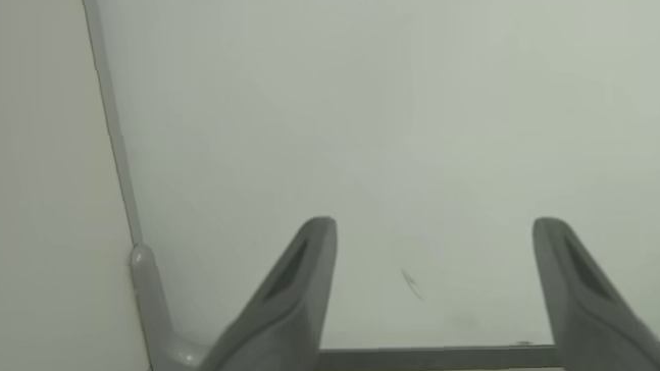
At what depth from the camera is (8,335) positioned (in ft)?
1.531

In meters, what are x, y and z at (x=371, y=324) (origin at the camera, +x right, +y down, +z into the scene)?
(0.062, 0.205, 0.750)

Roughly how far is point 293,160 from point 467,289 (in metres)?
0.312

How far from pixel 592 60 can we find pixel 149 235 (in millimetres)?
585

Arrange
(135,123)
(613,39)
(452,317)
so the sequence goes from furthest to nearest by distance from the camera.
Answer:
(452,317) → (135,123) → (613,39)

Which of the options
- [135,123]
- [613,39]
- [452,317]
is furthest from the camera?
[452,317]

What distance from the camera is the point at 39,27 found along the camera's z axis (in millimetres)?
479

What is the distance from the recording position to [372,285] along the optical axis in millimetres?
715

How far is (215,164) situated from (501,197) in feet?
1.172

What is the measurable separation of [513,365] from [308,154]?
0.472 meters

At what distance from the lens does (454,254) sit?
68.1 cm

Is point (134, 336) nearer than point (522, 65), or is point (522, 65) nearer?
point (522, 65)

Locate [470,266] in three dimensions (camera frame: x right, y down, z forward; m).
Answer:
(0.196, 0.115, 0.689)

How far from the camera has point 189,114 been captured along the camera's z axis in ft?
2.010

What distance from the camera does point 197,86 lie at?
59.6 centimetres

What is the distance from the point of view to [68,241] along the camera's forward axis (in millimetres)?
542

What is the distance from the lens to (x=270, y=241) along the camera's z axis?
688 mm

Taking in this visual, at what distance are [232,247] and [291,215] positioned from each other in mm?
92

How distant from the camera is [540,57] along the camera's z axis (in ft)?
1.767

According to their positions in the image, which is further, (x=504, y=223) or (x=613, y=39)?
(x=504, y=223)

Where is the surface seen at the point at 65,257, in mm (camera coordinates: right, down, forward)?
(-246, 67, 538)

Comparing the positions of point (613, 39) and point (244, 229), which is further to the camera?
point (244, 229)

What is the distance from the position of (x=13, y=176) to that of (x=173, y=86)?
189mm
